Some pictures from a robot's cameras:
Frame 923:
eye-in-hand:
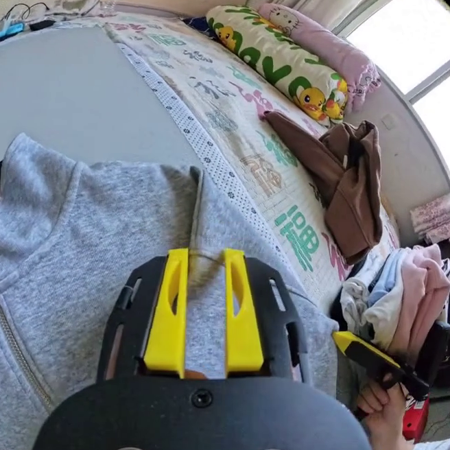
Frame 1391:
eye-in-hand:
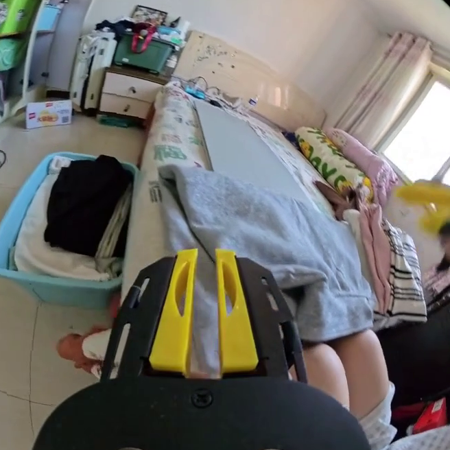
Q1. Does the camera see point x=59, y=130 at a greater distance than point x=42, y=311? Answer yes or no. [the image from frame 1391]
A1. Yes.

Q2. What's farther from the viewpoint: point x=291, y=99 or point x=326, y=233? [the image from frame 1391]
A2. Farther: point x=291, y=99

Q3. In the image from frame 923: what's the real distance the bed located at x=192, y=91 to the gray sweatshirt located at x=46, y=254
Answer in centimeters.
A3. Close to 41.1 centimetres.

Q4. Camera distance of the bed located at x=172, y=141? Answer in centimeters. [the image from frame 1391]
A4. About 58.0 centimetres.

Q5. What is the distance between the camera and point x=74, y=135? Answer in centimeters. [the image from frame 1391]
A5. Somewhere near 110.2 centimetres.

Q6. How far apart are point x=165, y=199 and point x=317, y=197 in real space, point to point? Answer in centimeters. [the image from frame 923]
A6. Close to 35.3 centimetres.

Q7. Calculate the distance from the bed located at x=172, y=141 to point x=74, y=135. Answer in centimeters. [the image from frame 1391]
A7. approx 117.4 centimetres

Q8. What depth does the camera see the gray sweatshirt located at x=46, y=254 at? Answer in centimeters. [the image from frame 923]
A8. I'd estimate 11.1 centimetres.

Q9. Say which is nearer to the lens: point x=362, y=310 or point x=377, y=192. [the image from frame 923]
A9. Point x=362, y=310.

